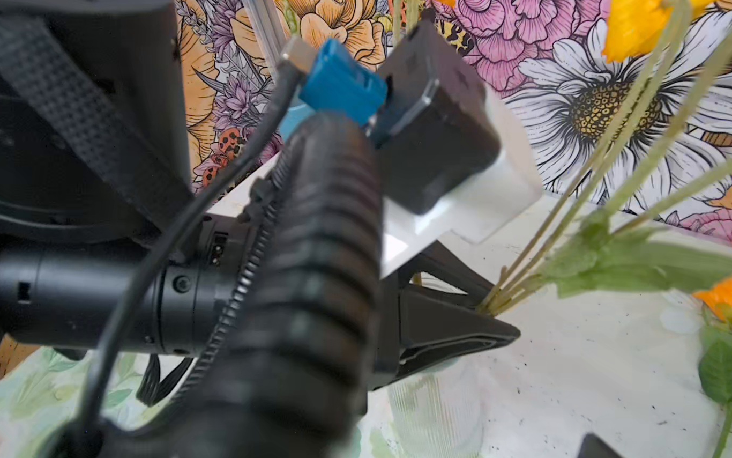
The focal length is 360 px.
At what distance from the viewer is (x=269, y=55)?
0.765 meters

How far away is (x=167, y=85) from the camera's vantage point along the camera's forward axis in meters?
0.108

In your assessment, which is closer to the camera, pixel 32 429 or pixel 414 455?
pixel 414 455

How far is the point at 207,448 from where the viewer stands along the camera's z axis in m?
0.041

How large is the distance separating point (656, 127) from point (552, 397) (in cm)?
34.0

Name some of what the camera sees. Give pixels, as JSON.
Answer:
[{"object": "glass vase", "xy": [437, 422]}]

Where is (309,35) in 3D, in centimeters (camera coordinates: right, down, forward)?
(-10.4, -34.3, 72.0)

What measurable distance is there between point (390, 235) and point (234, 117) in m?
0.735

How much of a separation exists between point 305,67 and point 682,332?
1.603ft

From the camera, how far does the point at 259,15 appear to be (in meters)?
0.720

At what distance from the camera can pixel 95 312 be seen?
0.425ft

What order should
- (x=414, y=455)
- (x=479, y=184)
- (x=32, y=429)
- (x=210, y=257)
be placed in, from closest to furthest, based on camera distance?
(x=479, y=184)
(x=210, y=257)
(x=414, y=455)
(x=32, y=429)

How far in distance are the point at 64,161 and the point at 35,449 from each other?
55.2cm

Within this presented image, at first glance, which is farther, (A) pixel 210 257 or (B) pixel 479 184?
(A) pixel 210 257

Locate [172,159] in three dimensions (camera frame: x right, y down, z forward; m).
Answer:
(-0.059, -0.020, 0.118)

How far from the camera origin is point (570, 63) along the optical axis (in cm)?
45.2

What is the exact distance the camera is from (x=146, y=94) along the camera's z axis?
4.02 inches

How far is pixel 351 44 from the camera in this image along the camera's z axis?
26.27 inches
